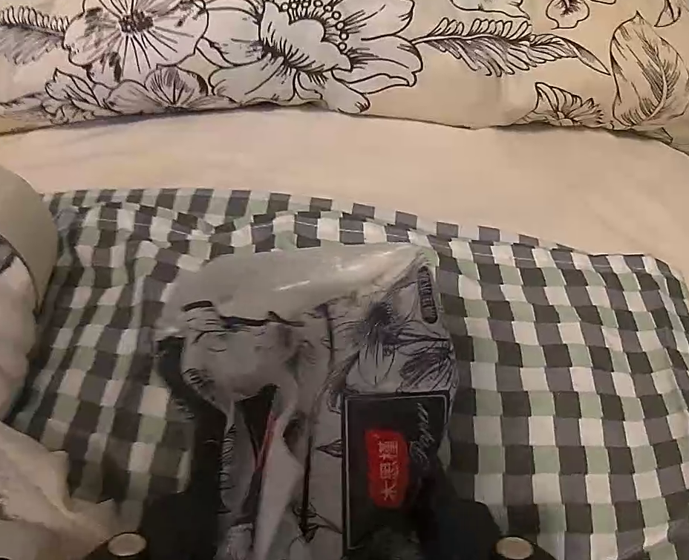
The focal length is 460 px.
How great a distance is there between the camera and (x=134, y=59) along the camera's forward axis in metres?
0.248

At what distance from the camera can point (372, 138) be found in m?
0.272

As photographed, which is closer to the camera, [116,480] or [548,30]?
[116,480]

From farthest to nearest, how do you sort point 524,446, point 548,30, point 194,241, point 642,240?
point 548,30, point 642,240, point 194,241, point 524,446

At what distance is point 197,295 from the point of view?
0.387 ft

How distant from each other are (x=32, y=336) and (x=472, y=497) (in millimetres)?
164

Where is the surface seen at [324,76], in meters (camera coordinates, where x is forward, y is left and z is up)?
(0.270, 0.011, 0.129)

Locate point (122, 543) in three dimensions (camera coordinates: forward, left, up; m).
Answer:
(0.067, 0.041, -0.047)

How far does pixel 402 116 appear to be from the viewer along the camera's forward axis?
11.43 inches

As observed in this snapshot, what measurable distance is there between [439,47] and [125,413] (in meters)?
0.262

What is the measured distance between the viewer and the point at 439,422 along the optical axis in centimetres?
10.3

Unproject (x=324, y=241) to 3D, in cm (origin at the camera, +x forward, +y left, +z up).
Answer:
(18.2, 0.8, 1.6)

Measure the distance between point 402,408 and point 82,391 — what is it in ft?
0.373

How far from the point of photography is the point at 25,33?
9.25 inches

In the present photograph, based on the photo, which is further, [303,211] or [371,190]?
[371,190]

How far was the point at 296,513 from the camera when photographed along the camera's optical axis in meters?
0.086

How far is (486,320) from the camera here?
165 millimetres

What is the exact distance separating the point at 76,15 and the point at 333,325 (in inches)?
11.49

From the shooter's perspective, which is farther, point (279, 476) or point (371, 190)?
point (371, 190)

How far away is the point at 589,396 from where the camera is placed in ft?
0.463

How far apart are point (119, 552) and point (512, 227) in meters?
0.209

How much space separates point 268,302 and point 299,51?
0.205 m

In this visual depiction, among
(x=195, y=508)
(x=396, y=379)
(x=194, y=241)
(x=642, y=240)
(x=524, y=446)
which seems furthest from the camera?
(x=642, y=240)
